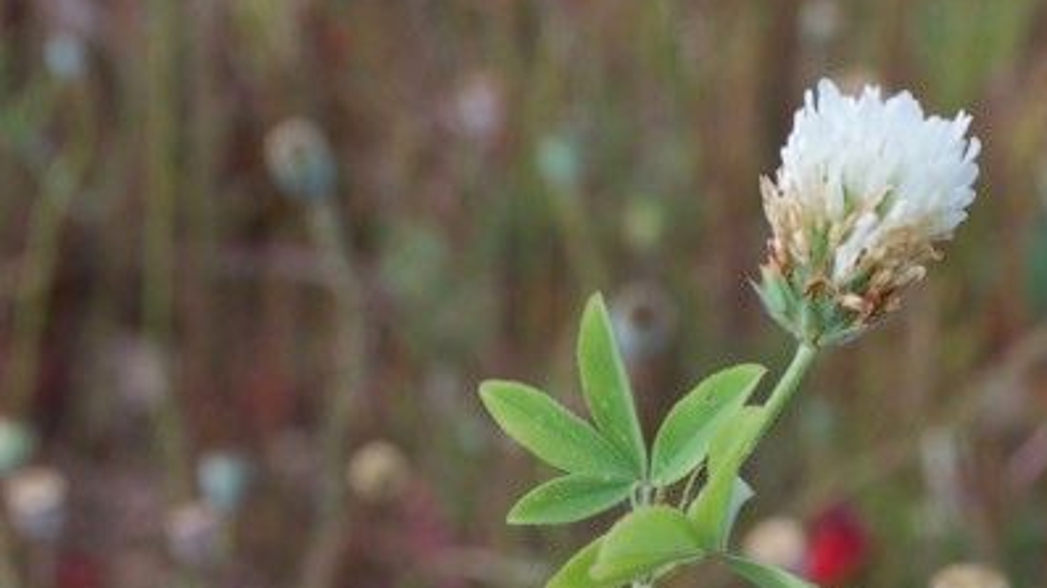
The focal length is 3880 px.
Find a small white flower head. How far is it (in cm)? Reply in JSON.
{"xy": [861, 206], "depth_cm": 33.3}
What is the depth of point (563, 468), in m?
0.351
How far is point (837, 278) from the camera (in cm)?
33.3
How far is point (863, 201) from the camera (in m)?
0.333
